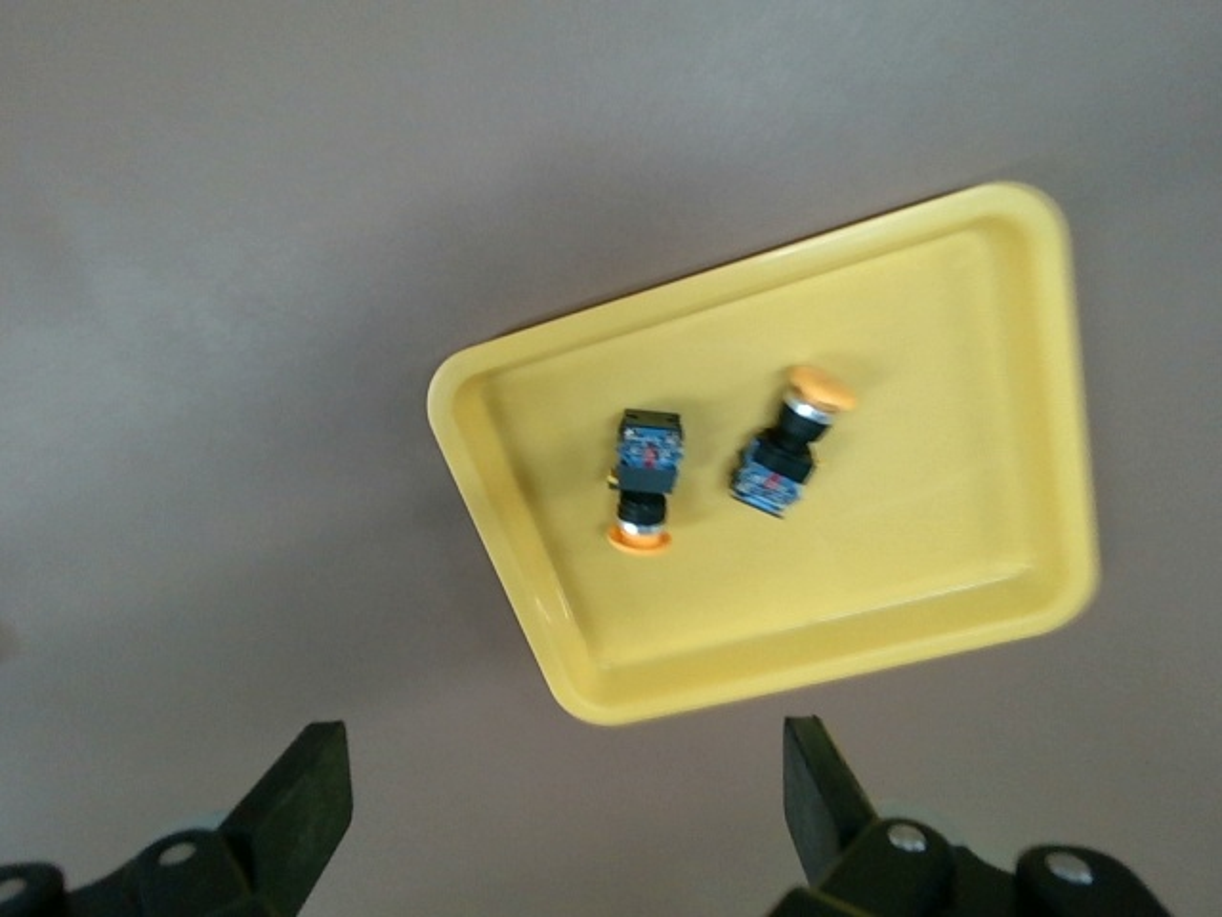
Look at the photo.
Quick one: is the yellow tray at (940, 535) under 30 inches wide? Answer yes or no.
Yes.

